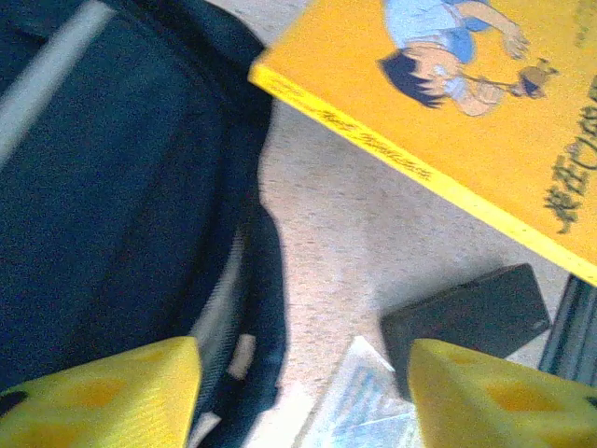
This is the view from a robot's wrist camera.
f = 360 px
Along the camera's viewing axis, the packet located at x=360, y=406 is 26 cm out.
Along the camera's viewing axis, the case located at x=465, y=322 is 30 cm out.
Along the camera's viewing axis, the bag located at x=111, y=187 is 15 cm out.
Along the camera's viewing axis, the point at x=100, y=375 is 7 cm out.
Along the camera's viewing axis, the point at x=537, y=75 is 18 cm out.
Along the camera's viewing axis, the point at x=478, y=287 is 32 cm out.
